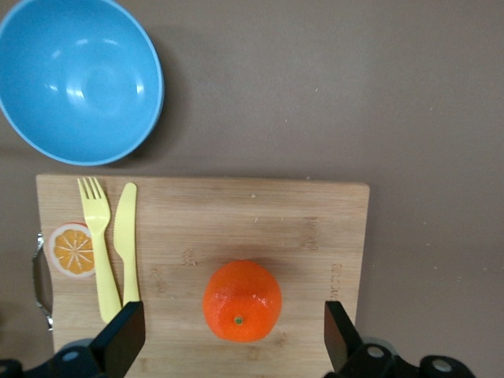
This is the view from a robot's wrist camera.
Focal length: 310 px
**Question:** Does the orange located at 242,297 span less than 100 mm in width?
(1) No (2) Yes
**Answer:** (2) Yes

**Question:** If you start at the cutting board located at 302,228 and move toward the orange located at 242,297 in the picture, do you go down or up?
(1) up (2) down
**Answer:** (2) down

